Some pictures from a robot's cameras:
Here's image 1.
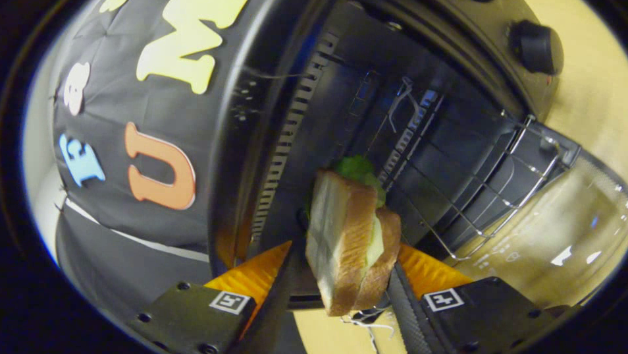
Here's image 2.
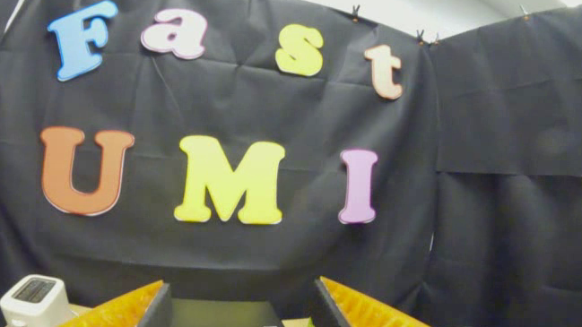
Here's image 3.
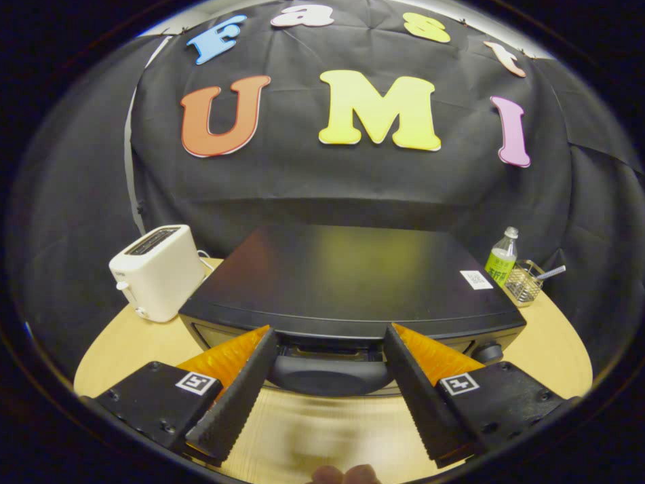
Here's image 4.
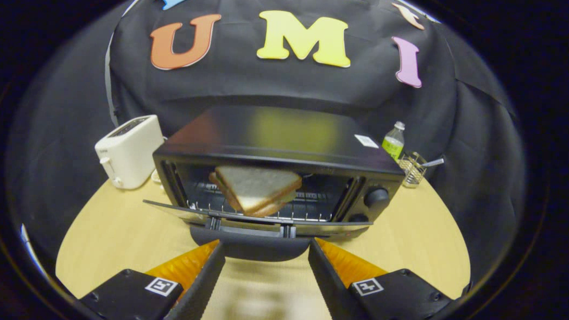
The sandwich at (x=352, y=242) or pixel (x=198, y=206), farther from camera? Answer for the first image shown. Between the sandwich at (x=352, y=242) and pixel (x=198, y=206), the more distant from the lens is pixel (x=198, y=206).
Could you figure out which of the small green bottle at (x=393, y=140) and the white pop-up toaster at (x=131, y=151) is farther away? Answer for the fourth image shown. Depth comparison of the small green bottle at (x=393, y=140) and the white pop-up toaster at (x=131, y=151): the farther is the small green bottle.
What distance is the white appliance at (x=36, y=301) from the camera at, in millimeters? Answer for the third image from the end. The camera is separated from the white appliance at (x=36, y=301) by 348 mm.
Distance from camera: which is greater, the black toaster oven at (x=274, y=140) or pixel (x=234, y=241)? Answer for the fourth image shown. Ranking the black toaster oven at (x=274, y=140) and pixel (x=234, y=241) by depth, the farther comes out as the black toaster oven at (x=274, y=140).
